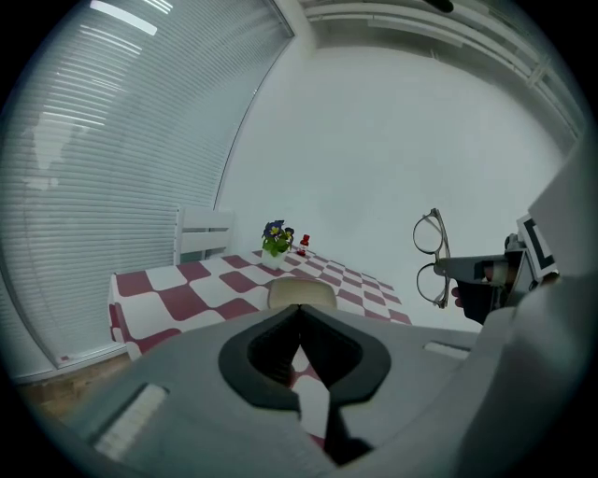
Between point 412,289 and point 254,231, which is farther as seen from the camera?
point 254,231

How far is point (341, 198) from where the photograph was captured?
2.432ft

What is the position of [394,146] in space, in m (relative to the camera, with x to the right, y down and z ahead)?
(0.530, -0.509, 0.610)

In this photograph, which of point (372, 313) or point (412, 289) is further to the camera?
point (412, 289)

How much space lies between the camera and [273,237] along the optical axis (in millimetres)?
399

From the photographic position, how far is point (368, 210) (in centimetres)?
69.2

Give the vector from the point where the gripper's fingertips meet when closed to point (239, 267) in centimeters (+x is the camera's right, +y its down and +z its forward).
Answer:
(-17.9, 3.2, 27.5)

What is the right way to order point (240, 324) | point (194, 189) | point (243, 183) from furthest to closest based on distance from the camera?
point (243, 183), point (194, 189), point (240, 324)

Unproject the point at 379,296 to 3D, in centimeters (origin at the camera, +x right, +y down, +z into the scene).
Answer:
(30.9, 22.5, 47.4)

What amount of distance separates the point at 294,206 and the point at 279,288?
2.131 feet

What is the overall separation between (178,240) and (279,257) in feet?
1.712

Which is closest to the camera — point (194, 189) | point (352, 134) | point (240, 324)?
point (240, 324)

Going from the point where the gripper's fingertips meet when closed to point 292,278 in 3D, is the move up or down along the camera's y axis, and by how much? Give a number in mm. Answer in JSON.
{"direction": "down", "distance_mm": 36}

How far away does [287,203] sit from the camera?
86.2cm

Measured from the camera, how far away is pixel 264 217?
928 millimetres

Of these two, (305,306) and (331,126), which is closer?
(305,306)

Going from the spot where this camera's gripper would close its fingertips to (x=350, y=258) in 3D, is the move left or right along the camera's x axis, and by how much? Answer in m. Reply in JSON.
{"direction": "right", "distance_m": 0.275}

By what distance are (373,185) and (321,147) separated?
0.378 metres

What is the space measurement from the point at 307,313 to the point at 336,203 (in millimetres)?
732

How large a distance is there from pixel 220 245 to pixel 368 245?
0.871 meters

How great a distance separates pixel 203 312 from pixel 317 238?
0.678 m

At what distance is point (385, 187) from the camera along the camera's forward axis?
65.1cm

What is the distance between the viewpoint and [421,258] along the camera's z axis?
1.948ft

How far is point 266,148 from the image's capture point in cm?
88.4

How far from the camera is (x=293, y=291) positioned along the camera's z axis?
10.54 inches

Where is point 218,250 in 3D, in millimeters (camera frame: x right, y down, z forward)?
(-528, 84, 848)

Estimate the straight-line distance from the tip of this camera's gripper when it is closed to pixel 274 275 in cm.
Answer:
31.4
